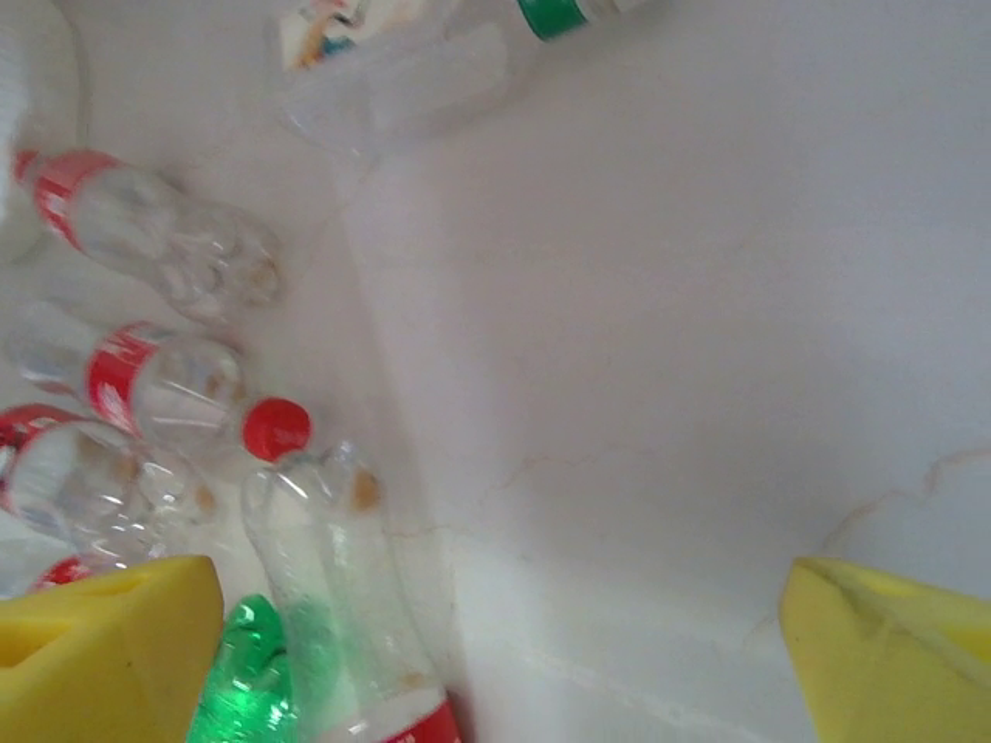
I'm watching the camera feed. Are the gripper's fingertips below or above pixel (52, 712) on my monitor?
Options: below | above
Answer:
above
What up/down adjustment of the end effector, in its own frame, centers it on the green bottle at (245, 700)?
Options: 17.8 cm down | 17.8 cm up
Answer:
17.8 cm down
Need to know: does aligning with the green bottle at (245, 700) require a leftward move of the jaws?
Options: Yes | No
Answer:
Yes
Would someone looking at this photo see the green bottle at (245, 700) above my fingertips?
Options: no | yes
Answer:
no
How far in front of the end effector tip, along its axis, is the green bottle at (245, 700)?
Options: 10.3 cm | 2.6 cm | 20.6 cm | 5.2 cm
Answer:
10.3 cm
